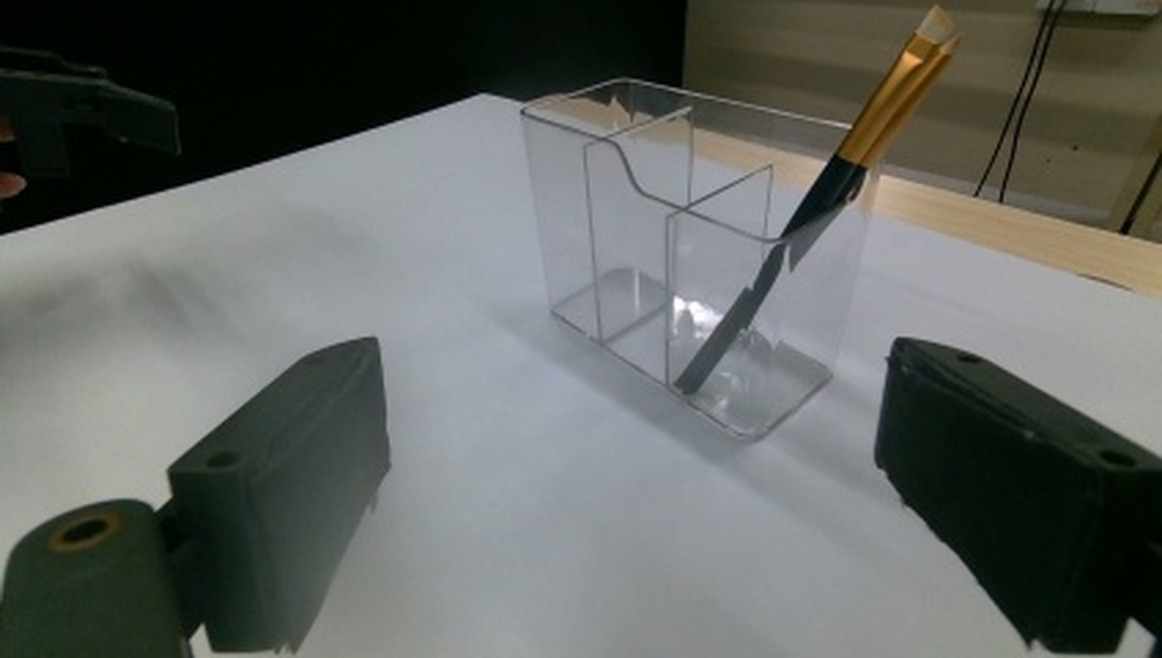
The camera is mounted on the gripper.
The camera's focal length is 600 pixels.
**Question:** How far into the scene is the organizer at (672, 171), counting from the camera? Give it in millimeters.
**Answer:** Somewhere near 256 mm.

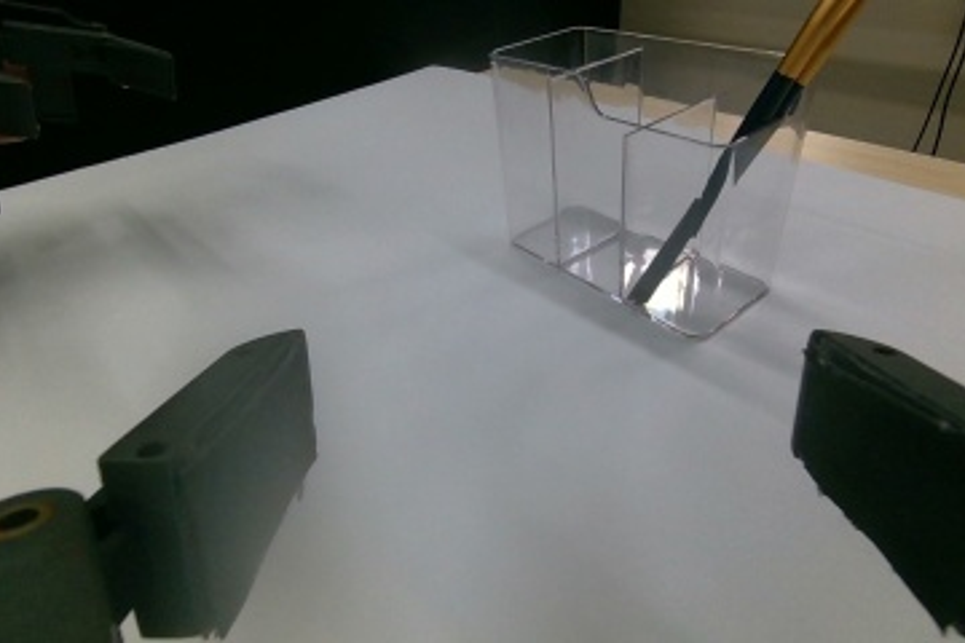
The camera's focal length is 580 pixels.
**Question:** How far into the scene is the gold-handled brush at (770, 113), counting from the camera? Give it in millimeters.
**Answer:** Somewhere near 202 mm.

